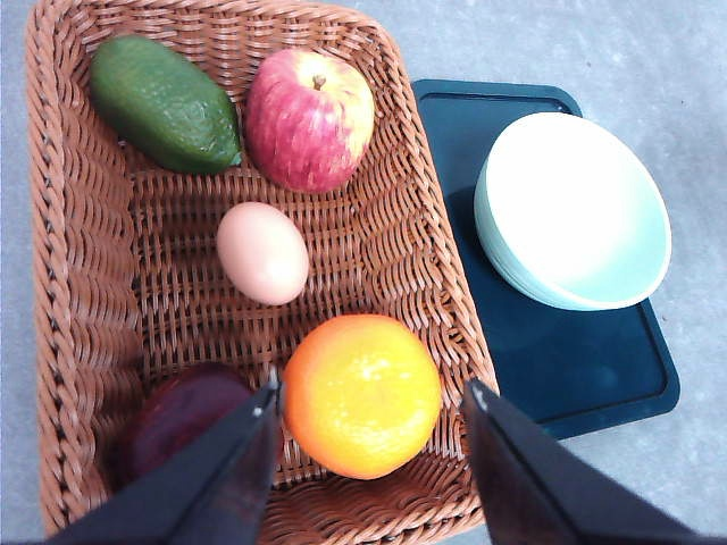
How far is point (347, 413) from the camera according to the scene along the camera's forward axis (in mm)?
227

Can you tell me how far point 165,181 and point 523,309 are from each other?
0.246 m

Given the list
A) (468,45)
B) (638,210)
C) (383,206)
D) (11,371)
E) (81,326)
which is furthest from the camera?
(468,45)

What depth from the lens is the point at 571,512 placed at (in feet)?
0.243

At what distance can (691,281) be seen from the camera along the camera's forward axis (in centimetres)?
43.0

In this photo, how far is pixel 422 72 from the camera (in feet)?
1.344

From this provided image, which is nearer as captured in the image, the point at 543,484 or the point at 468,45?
the point at 543,484

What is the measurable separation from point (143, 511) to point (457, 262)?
222 millimetres

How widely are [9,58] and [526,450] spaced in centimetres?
35.9

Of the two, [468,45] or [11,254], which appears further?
[468,45]

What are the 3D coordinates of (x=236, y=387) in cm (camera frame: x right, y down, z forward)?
(-5.9, 4.9, 21.7)

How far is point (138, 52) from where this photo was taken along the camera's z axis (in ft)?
0.843

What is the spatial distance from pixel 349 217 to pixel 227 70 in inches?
4.56

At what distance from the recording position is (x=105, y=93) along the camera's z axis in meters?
0.257

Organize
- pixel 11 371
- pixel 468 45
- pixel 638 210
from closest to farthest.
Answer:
pixel 11 371
pixel 638 210
pixel 468 45

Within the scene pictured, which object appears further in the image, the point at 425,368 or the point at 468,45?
the point at 468,45

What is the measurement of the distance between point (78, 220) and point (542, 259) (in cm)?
29.2

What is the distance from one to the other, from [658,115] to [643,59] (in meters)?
0.067

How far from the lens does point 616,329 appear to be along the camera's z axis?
0.381m

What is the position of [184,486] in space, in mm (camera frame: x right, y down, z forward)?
(-30, 34, 81)

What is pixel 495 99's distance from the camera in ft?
1.385

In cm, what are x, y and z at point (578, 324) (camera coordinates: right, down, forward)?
(14.4, 3.8, 37.2)

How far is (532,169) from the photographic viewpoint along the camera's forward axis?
1.240ft
